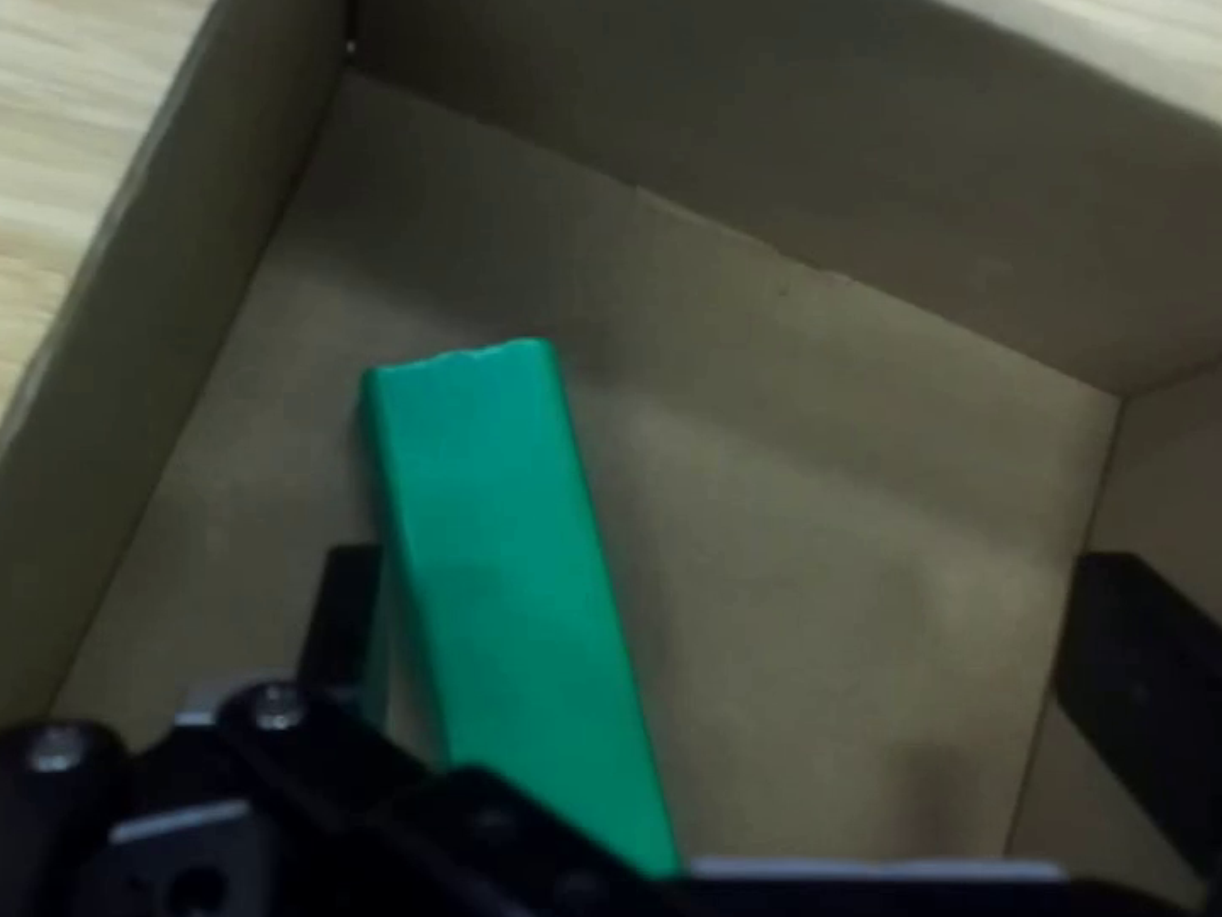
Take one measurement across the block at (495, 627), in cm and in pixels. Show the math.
True size ≈ 2.9 cm
Edges: (414, 647), (615, 598)
Apparent size = √((615 - 414)² + (647 - 598)²) = 207 px
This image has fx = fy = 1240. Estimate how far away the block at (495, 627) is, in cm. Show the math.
Depth = focal length × true size / apparent size = 1240 × 2.9 / 207 = 17.4 cm
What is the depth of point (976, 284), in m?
0.193
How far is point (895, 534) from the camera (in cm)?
19.8
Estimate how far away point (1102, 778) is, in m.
0.180
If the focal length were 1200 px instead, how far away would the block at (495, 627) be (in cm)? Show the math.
Depth = focal length × true size / apparent size = 1200 × 2.9 / 207 = 16.8 cm
